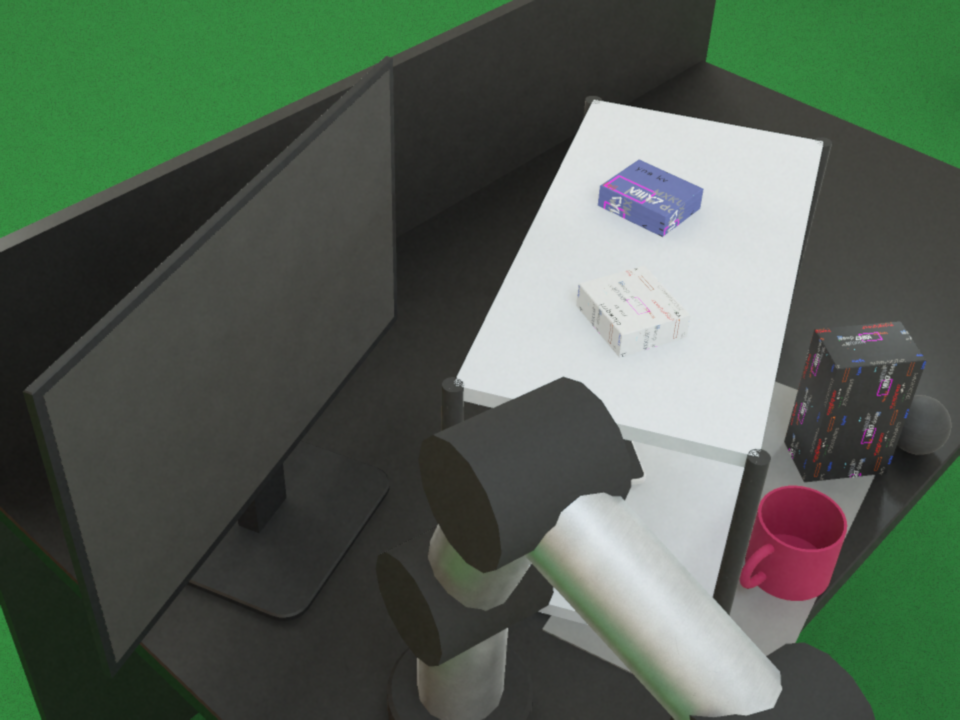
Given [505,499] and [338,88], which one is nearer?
[505,499]

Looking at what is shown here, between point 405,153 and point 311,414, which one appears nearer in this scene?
point 311,414

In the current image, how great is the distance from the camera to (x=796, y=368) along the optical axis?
60.13 inches

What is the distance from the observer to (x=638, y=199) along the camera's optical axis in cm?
125.0

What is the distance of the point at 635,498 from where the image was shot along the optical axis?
4.377 ft

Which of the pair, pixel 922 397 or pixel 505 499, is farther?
pixel 922 397

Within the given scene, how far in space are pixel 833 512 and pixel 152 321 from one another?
0.700 meters

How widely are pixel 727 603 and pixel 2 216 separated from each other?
2.226 m

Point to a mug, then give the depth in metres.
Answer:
(797, 528), 1.308 metres

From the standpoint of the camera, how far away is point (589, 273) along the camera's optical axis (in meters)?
1.199

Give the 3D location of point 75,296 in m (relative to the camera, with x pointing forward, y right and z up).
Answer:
(1.329, -0.429, 0.067)

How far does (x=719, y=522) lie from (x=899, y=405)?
0.747 ft

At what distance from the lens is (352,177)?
1224 millimetres

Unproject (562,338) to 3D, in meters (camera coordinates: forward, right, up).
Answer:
(1.126, 0.074, 0.019)

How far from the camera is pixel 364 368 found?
4.932ft

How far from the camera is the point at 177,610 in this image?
4.030ft

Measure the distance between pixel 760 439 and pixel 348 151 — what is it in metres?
0.474

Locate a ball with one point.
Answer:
(925, 426)

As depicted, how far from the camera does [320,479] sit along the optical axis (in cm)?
135.2
